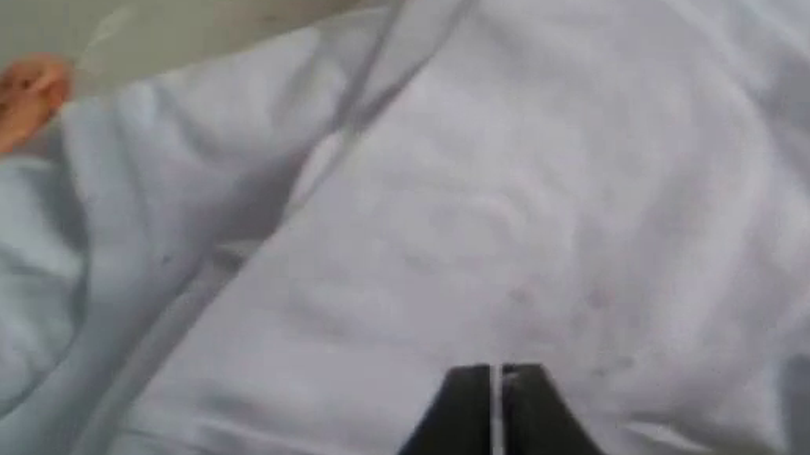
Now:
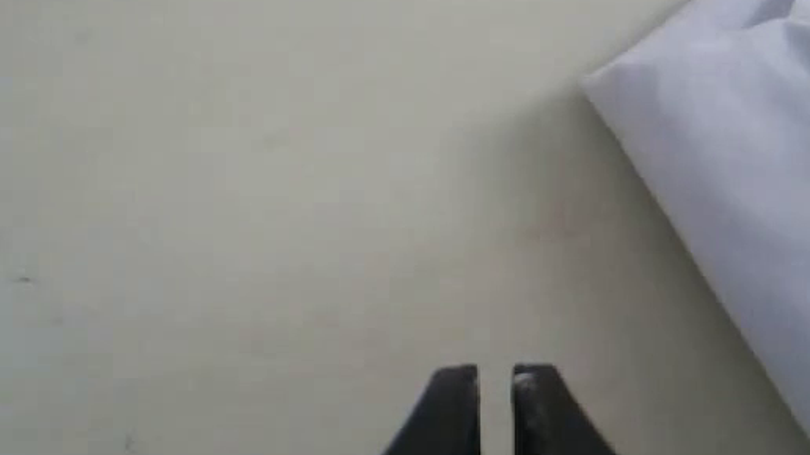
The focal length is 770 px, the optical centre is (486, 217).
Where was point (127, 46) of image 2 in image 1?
out of view
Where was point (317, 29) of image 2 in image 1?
out of view
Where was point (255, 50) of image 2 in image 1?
out of view
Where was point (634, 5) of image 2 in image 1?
out of view
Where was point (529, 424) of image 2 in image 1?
on the gripper
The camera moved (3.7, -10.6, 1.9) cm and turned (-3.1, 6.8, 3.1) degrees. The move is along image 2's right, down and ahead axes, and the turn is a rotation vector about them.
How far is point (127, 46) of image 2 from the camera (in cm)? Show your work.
In image 1: out of view, so can't triangulate
Estimated depth ≈ 26.2 cm
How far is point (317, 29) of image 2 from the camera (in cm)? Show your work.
In image 1: out of view, so can't triangulate
Estimated depth ≈ 26.9 cm
